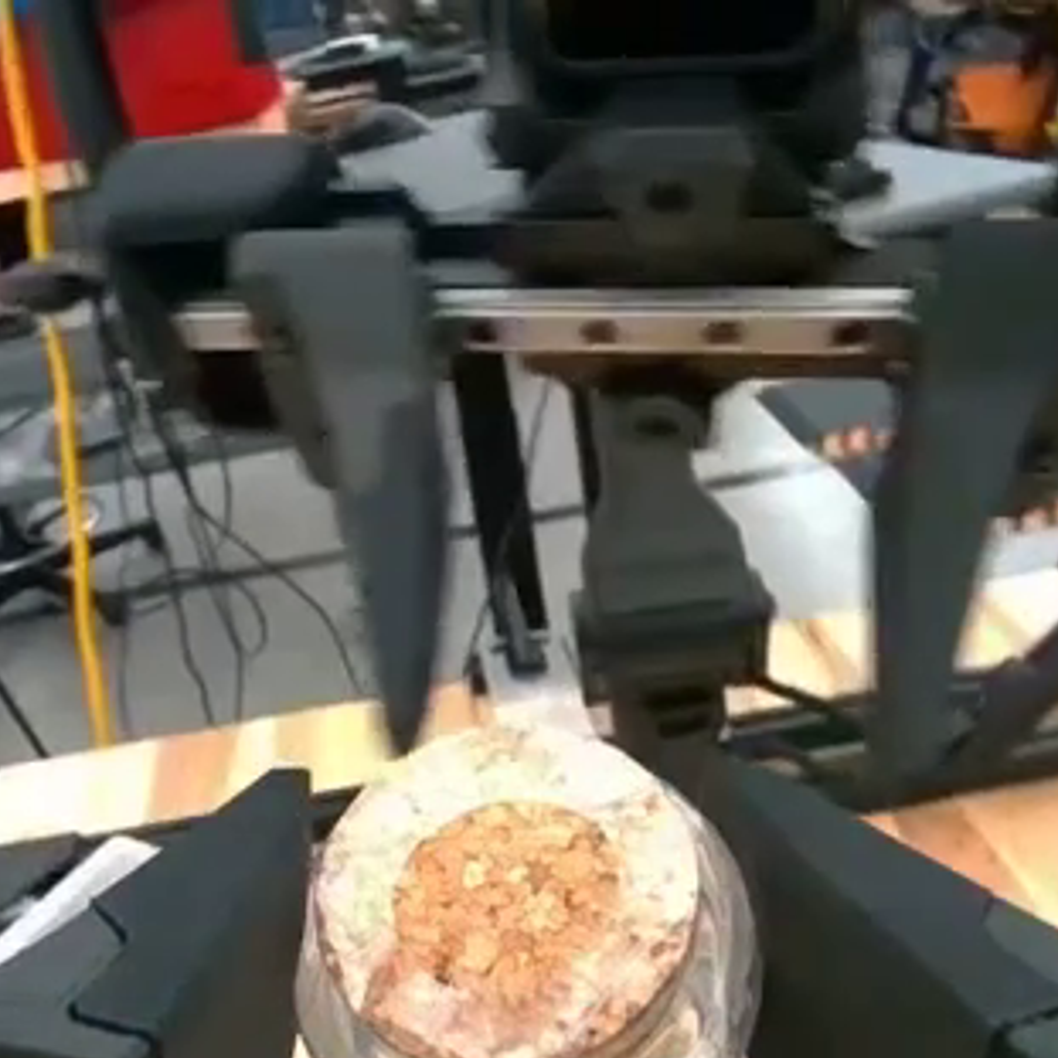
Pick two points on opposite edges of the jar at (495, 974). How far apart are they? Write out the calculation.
Real span ~ 3.6 cm
Opposite edges: (301, 970), (756, 980)
Apparent span = sqrt((756 - 301)**2 + (980 - 970)**2) = 455 px
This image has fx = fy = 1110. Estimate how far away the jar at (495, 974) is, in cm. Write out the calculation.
Distance = focal length * real span / apparent span = 1110 * 3.6 / 455 = 8.8 cm
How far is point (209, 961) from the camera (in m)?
0.067
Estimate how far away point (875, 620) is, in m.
0.146
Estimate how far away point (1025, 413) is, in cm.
14.8
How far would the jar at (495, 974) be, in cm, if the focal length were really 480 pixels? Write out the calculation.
Distance = focal length * real span / apparent span = 480 * 3.6 / 455 = 3.8 cm
